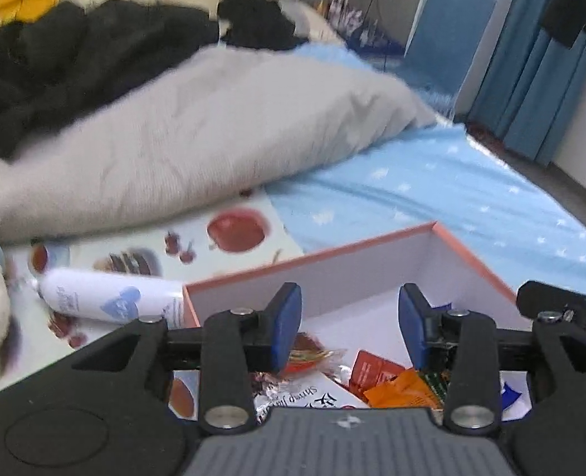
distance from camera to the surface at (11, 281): 48 centimetres
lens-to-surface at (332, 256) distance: 48 centimetres
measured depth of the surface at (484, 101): 235 centimetres
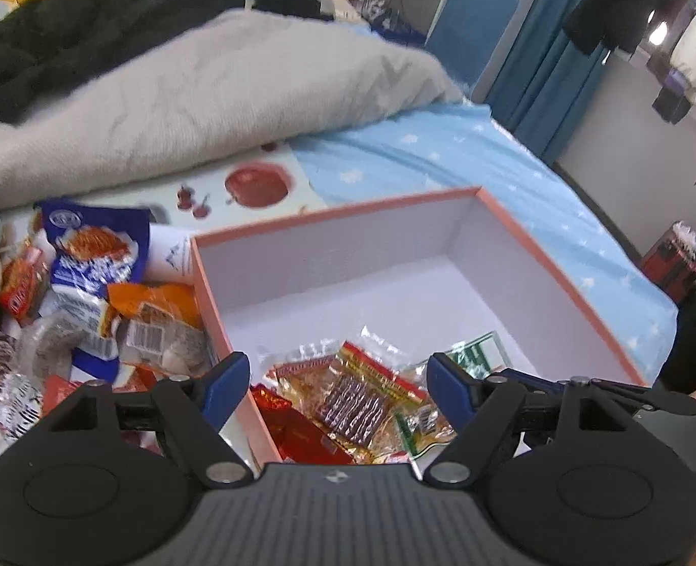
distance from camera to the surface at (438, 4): 147 centimetres
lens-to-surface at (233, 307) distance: 38 centimetres
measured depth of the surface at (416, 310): 44 centimetres
